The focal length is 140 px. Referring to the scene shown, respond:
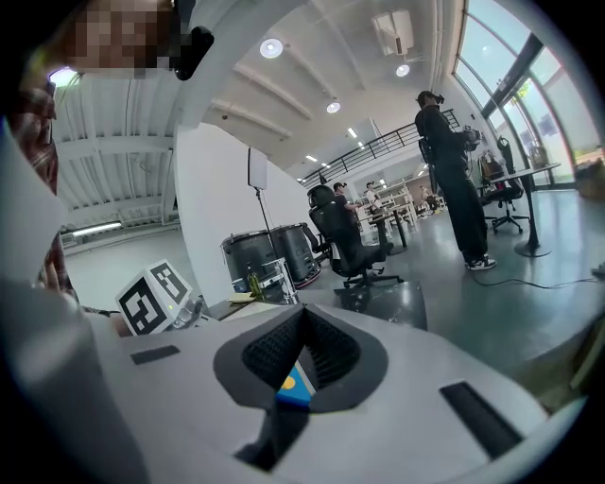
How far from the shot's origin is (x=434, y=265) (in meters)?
1.348

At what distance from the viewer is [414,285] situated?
13.28 inches

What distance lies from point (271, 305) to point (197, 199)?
1.196 m

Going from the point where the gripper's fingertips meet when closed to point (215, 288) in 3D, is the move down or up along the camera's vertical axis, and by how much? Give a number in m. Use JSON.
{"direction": "down", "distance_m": 0.401}

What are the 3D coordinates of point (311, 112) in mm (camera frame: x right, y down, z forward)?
(306, -5697, 5256)

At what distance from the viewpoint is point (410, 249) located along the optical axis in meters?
2.203

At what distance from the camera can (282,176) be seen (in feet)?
12.152

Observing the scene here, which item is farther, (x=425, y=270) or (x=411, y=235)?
(x=411, y=235)

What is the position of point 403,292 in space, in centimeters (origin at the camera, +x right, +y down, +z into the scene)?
(27.2, 15.3, 33.4)

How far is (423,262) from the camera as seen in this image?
5.057 feet

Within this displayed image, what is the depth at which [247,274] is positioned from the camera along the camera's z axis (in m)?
1.517

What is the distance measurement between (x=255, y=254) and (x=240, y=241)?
0.779 feet

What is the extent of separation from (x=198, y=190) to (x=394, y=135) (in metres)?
6.932

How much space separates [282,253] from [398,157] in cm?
568.3

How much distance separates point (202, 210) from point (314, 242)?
2.613m

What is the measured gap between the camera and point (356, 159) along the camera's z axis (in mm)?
5567

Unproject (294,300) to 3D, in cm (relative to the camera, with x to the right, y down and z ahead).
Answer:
(-4.4, 27.2, 58.4)

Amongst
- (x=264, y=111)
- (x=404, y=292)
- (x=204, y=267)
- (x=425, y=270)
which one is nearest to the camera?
(x=404, y=292)

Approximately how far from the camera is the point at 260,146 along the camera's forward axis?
6358 mm

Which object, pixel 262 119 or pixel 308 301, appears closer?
pixel 308 301

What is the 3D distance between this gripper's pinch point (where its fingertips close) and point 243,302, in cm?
74.7

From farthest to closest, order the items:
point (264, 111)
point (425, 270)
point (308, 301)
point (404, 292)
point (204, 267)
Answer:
1. point (264, 111)
2. point (425, 270)
3. point (204, 267)
4. point (308, 301)
5. point (404, 292)

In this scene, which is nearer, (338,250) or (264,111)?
(338,250)

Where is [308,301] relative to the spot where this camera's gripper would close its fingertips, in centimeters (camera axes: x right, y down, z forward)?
(2.2, 19.2, 41.1)

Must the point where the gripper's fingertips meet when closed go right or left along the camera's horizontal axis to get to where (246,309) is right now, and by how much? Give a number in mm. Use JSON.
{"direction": "left", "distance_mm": 277}

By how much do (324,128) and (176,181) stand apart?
23.736ft

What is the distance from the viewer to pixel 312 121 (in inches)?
224.95
